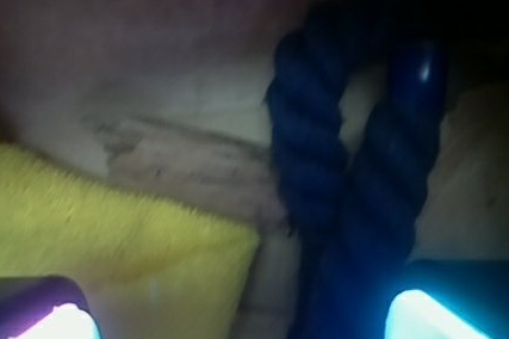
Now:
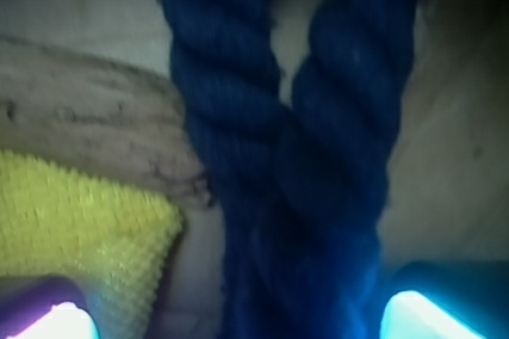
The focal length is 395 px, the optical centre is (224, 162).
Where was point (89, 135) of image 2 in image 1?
[212, 190]
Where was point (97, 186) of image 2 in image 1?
[211, 221]
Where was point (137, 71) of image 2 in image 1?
[243, 143]
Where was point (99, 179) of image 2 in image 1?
[212, 216]
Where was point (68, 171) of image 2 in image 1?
[191, 210]
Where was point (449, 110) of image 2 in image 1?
[471, 171]
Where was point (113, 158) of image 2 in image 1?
[228, 206]
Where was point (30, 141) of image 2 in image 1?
[170, 192]
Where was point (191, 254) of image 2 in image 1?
[274, 269]
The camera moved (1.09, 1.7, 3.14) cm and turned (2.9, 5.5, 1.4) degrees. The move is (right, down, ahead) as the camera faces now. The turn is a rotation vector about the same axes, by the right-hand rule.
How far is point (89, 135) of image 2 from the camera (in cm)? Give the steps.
In image 1: (212, 190)
Lens distortion: small
Corrected for the turn = (212, 190) rotated by (-2.9, -5.5, -1.4) degrees = (175, 211)
Parallax in x = 175 - 89 = 86 px
Pixels from centre = 175 - 224 = -49 px
Depth = (focal length · move right - pixels from centre · move ahead) / parallax = (395 · 1.09 - (-49) · 3.14) / 86 = (430.55 - (-153.86)) / 86 = 584.41 / 86 = 6.8 cm
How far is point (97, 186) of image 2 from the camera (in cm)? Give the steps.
In image 1: (211, 221)
Lens distortion: small
Corrected for the turn = (211, 221) rotated by (-2.9, -5.5, -1.4) degrees = (174, 243)
Parallax in x = 174 - 97 = 77 px
Pixels from centre = 174 - 224 = -50 px
Depth = (focal length · move right - pixels from centre · move ahead) / parallax = (395 · 1.09 - (-50) · 3.14) / 77 = (430.55 - (-157)) / 77 = 587.55 / 77 = 7.6 cm
